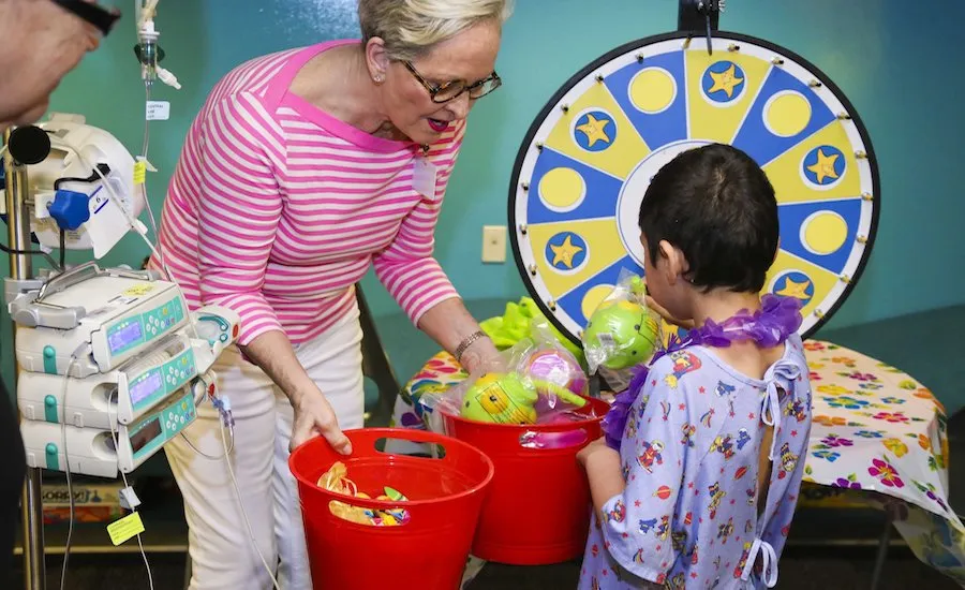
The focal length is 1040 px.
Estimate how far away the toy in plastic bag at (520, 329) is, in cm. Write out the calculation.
Edge pixels: (519, 299), (582, 364)
Physical span ≈ 19.8 cm
Span in the image = √((582 − 519)² + (364 − 299)²) = 91 px
Depth = focal length × physical span ÷ span in the image = 1040 × 19.8 ÷ 91 = 226.3 cm
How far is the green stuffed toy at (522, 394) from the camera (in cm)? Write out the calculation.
Edge pixels: (463, 395), (586, 401)
Physical span ≈ 19.3 cm
Span in the image = √((586 − 463)² + (401 − 395)²) = 123 px
Depth = focal length × physical span ÷ span in the image = 1040 × 19.3 ÷ 123 = 163.2 cm
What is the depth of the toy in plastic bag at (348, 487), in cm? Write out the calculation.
Edge pixels: (318, 478), (404, 522)
Physical span ≈ 12.8 cm
Span in the image = √((404 − 318)² + (522 − 478)²) = 97 px
Depth = focal length × physical span ÷ span in the image = 1040 × 12.8 ÷ 97 = 137.2 cm
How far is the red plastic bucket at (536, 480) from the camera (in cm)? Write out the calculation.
Edge pixels: (605, 401), (473, 554)
Physical span ≈ 31.6 cm
Span in the image = √((605 − 473)² + (554 − 401)²) = 202 px
Depth = focal length × physical span ÷ span in the image = 1040 × 31.6 ÷ 202 = 162.7 cm
